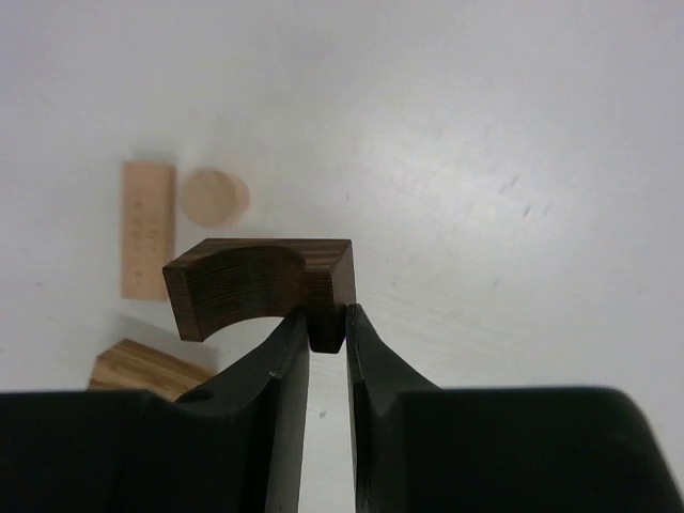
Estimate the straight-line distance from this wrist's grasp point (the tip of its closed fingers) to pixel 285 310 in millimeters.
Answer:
21

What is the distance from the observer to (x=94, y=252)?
241 mm

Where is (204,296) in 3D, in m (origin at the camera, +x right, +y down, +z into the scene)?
(-0.048, 0.013, 0.146)

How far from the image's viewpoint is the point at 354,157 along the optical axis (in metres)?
0.235

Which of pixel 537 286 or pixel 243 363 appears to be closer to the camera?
pixel 243 363

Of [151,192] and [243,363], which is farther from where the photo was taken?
[151,192]

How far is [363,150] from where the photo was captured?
0.771ft

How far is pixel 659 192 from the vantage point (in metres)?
0.240

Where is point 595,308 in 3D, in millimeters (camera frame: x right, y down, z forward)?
(149, 29, 248)

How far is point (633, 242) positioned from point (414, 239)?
0.128 meters

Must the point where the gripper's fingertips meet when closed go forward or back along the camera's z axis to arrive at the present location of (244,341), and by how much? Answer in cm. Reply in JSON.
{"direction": "forward", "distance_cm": 10.0}

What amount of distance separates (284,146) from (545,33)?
0.509 feet

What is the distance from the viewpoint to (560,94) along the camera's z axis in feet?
0.761

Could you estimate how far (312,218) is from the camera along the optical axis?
0.787 ft

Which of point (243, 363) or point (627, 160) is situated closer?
point (243, 363)

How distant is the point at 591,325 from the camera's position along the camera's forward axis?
249 mm

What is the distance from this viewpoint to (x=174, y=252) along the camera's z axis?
0.239 meters

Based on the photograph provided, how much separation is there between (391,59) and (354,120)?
0.038 meters

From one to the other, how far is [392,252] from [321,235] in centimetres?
4.2

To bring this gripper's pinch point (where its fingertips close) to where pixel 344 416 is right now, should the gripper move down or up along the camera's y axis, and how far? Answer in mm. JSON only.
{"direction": "down", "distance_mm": 76}

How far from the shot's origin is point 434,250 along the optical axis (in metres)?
0.243

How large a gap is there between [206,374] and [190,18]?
0.197 m

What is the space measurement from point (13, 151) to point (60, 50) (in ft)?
0.201

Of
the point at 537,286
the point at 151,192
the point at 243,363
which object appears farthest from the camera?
the point at 537,286

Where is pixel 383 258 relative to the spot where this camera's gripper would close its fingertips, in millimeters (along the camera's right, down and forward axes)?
(28, -20, 94)

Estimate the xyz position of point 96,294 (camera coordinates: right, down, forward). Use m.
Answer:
(-0.144, 0.020, 0.244)

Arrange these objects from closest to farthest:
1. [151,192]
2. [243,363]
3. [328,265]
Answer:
[243,363], [328,265], [151,192]
